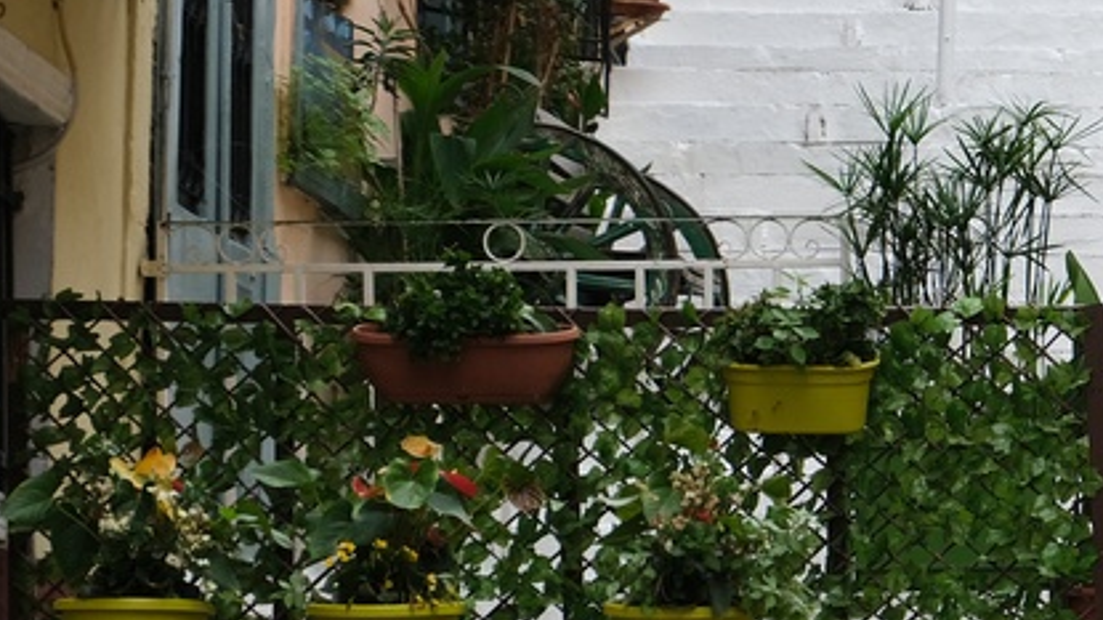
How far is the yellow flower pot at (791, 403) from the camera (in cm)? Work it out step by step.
Edges: (727, 400), (868, 398)
Actual size ~ 27.6 cm
Size in the image = sqrt((868 - 727)**2 + (400 - 398)**2) = 141 px
Focal length ~ 7610 px
Distance from the camera = focal length * actual size / size in the image = 7610 * 27.6 / 141 = 1489.6 cm
